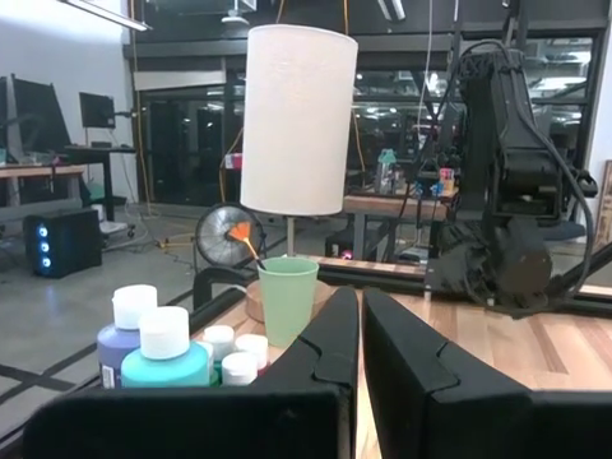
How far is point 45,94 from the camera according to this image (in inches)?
139.98

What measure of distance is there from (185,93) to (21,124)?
5.977 feet

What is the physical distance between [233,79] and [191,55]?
0.587 meters

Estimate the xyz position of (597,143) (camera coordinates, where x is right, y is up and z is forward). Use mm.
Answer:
(2676, 791, 3601)

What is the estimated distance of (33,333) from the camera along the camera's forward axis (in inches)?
94.95

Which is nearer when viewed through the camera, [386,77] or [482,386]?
[482,386]

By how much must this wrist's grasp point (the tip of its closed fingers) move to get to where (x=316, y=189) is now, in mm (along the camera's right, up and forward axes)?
(-1, 77, 481)

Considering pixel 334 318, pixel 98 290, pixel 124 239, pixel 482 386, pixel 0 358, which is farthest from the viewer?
pixel 124 239

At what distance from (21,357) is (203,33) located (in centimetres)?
389.9

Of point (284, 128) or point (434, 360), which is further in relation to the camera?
point (284, 128)

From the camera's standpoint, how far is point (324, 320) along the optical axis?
3.22 inches

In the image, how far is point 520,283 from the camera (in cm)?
48.2

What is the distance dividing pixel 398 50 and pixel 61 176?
3427 mm

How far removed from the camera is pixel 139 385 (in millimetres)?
239

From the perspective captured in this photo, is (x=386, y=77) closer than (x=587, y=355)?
No

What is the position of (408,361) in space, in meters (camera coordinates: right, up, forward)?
(0.017, -0.021, 0.066)

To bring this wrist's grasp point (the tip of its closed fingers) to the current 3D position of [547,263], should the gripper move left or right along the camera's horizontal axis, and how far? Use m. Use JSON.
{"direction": "right", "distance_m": 0.261}

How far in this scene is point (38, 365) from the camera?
2075 mm

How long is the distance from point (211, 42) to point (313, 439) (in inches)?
208.76

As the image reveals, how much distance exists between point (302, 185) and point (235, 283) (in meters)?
0.260

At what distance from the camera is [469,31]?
13.318 feet

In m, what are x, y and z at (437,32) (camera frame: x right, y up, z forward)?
(1.355, 2.018, 4.144)

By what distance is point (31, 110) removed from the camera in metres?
3.555

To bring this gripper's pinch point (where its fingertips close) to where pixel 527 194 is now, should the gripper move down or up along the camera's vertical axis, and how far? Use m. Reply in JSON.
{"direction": "up", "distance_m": 0.061}

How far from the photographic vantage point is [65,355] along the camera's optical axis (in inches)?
85.53

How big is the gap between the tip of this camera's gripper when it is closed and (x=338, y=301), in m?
0.019

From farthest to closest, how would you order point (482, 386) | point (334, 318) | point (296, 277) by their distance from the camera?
1. point (296, 277)
2. point (334, 318)
3. point (482, 386)
